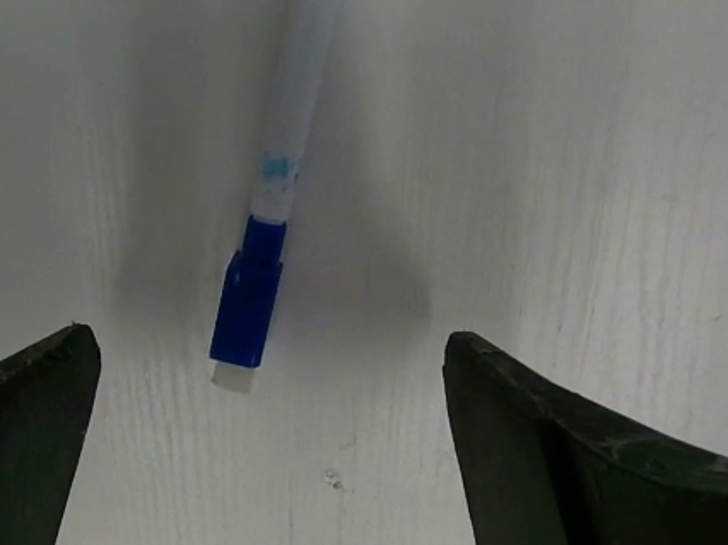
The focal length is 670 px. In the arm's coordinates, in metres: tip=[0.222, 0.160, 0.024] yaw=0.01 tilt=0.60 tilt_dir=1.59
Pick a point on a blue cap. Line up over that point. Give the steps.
Blue cap: pixel (245, 301)
Spot straight below the gripper: (268, 336)
Gap right in the picture ≈ -0.005 m
Gap up in the picture ≈ 0.008 m
Picture right, in the arm's axes = (cos(yaw), sin(yaw)) = (cos(0.01), sin(0.01)) = (1.000, 0.010)
Picture up, in the arm's axes = (-sin(yaw), cos(yaw)) = (-0.010, 1.000)
Move = gap right * picture right + gap up * picture up = -0.005 * (1.000, 0.010) + 0.008 * (-0.010, 1.000) = (-0.005, 0.008) m
Goal = tip + move = (0.222, 0.160) + (-0.005, 0.008) = (0.217, 0.168) m
Length of the move = sqrt((-0.005)^2 + 0.008^2) = 0.009 m
Lined up already (within 0.02 m)? 0.009 < 0.02, so yes
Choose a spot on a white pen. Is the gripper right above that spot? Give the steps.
White pen: pixel (301, 76)
Spot straight below the gripper: (268, 336)
Gap right in the picture ≈ 0.008 m
Gap up in the picture ≈ 0.057 m
Picture right, in the arm's axes = (cos(yaw), sin(yaw)) = (cos(0.01), sin(0.01)) = (1.000, 0.010)
Picture up, in the arm's axes = (-sin(yaw), cos(yaw)) = (-0.010, 1.000)
Move = gap right * picture right + gap up * picture up = 0.008 * (1.000, 0.010) + 0.057 * (-0.010, 1.000) = (0.007, 0.057) m
Goal = tip + move = (0.222, 0.160) + (0.007, 0.057) = (0.229, 0.217) m
Length of the move = sqrt(0.007^2 + 0.057^2) = 0.057 m
Lined up (within 0.02 m)? 0.057 >= 0.02, so no
